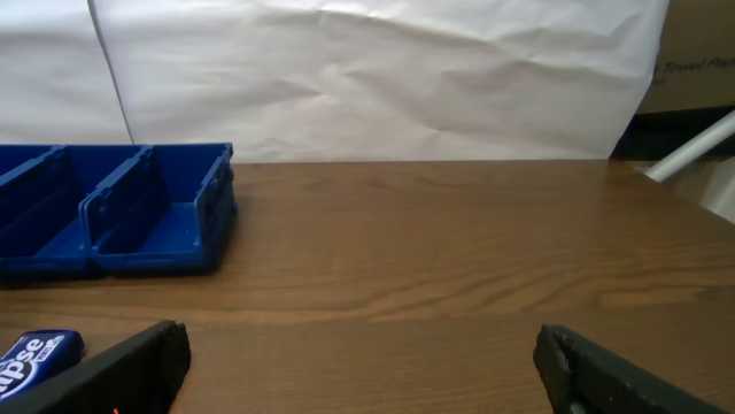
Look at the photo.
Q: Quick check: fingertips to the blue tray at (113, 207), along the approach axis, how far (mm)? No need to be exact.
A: Around 241 millimetres
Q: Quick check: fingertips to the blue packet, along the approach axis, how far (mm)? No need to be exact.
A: Around 106 millimetres
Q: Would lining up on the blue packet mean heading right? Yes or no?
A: No
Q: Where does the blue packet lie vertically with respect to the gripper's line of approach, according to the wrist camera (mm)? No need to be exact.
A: 136 millimetres down
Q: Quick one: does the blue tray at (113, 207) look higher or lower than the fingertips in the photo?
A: Higher
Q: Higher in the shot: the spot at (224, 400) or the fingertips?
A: The fingertips
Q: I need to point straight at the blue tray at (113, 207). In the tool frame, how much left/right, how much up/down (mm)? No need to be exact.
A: 248 millimetres left, 95 millimetres down
